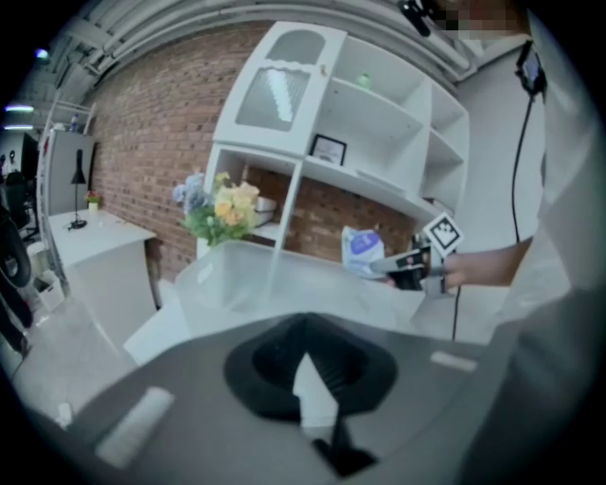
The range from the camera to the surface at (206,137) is 0.61 m.
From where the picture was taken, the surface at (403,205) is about 0.52 m away.
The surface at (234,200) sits 0.33 m from the camera.
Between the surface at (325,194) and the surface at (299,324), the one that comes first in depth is the surface at (299,324).
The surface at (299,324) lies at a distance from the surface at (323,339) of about 0.02 m.
